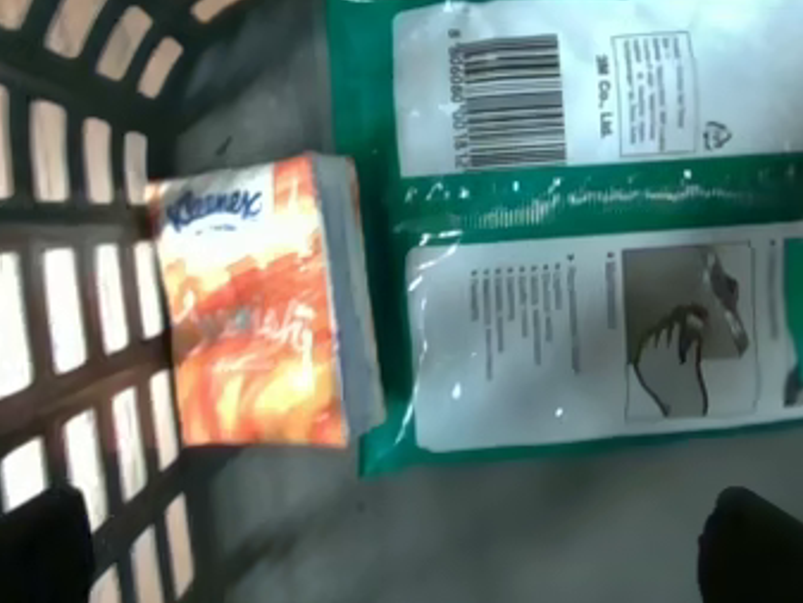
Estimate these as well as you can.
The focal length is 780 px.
gripper aperture needed for the orange tissue pack seen at column 260, row 301? Reply in plain English.
Answer:
The orange tissue pack seen at column 260, row 301: about 5.2 cm.
I'd like the distance from the camera to the orange tissue pack seen at column 260, row 301. Reply in plain English.
Answer:
It's 19.7 cm away.
Now find how far the green-and-white packet seen at column 766, row 213 is from the orange tissue pack seen at column 260, row 301. Reply in plain English.
Answer:
14.7 cm
